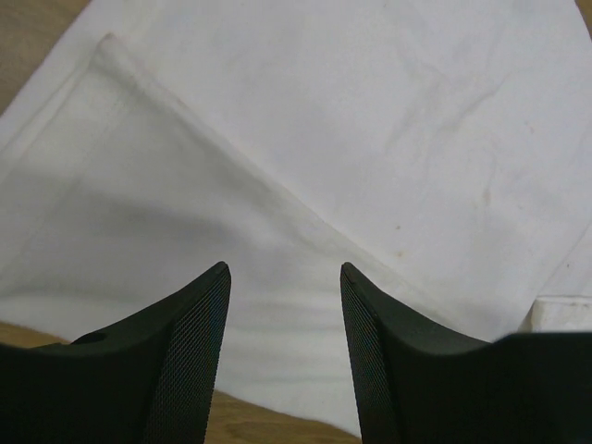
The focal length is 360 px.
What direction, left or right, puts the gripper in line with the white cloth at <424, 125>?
For the white cloth at <424, 125>, it's right.

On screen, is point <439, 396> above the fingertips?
No.

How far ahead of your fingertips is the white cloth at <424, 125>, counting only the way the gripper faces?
I'd say 11.8cm.

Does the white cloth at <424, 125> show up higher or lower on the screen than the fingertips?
The white cloth at <424, 125> is higher in the photo.

